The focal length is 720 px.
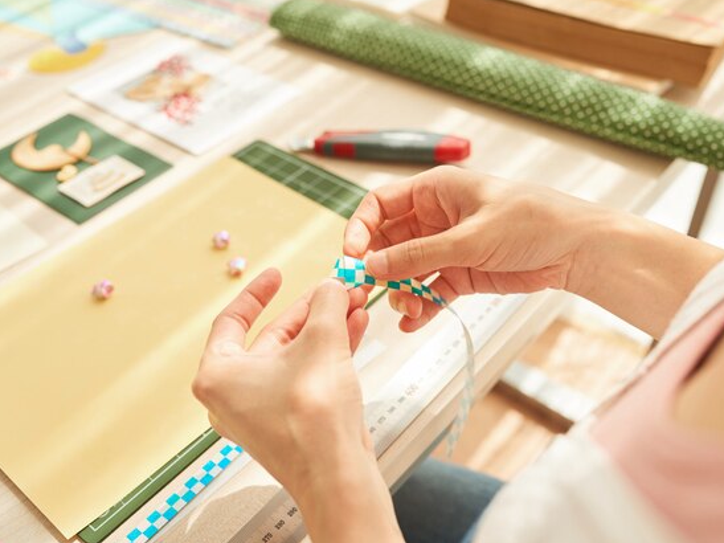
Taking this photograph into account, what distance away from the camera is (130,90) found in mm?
1016

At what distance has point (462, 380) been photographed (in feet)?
2.18

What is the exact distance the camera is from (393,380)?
0.66 m

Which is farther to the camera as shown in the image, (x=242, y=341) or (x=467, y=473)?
(x=467, y=473)

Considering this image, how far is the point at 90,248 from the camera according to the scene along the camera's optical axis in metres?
0.77

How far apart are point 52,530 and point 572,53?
0.89 metres

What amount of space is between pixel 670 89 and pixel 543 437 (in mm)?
856

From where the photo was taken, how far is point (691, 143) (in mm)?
843

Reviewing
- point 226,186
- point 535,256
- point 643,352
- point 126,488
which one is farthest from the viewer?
point 643,352

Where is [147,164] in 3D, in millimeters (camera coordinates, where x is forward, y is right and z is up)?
(887, -265, 132)

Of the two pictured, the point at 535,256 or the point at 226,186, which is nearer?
the point at 535,256

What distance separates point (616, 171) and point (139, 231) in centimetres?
56

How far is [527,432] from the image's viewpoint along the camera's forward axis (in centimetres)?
159

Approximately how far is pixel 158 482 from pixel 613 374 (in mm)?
1340

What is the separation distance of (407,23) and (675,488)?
0.95 metres

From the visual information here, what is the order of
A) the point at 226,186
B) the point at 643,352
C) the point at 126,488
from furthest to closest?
the point at 643,352 → the point at 226,186 → the point at 126,488

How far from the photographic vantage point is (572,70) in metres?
1.00

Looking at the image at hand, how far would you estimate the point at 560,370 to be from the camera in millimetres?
1692

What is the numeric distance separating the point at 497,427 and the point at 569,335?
0.33 meters

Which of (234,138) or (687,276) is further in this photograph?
(234,138)

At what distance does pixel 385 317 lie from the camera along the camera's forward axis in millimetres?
716

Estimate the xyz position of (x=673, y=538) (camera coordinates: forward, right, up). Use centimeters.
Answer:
(33, 14, -12)

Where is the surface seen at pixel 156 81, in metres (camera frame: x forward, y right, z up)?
(1.03, -0.29, 0.27)
